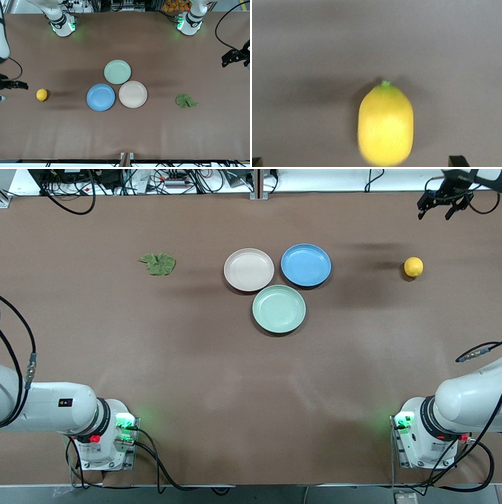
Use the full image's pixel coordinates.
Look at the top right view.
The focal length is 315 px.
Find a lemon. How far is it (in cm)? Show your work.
Location: (384, 125)
Edges: (357, 123), (413, 123)
Size in pixels = 413 - 357 = 56 px
True size: about 5.9 cm
Depth = focal length * true size / size in pixels = 315 * 5.9 / 56 = 33.2 cm
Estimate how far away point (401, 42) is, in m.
0.354
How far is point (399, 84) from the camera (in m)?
0.362
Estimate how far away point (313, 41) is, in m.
0.355
